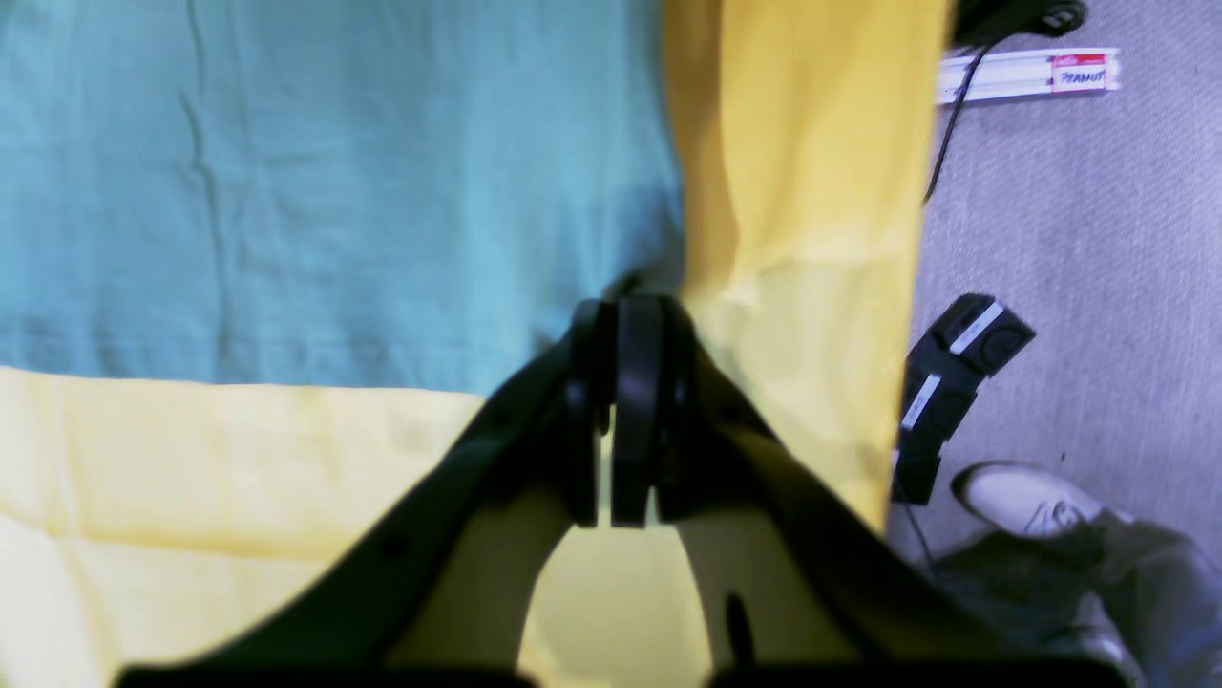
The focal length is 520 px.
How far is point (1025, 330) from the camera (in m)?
0.84
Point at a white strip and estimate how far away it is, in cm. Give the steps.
Pixel: (995, 309)
Edge pixels: (951, 352), (1000, 305)
Span in pixels = sqrt((1000 - 951)**2 + (352 - 305)**2) = 68 px
Physical span ~ 10.6 cm
Depth = focal length * physical span / span in pixels = 520 * 10.6 / 68 = 81.1 cm
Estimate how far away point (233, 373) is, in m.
0.21
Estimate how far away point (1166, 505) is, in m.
0.89
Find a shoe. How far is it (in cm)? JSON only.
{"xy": [1012, 493], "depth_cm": 86.9}
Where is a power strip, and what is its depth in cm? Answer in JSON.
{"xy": [1066, 70], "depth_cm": 76.8}
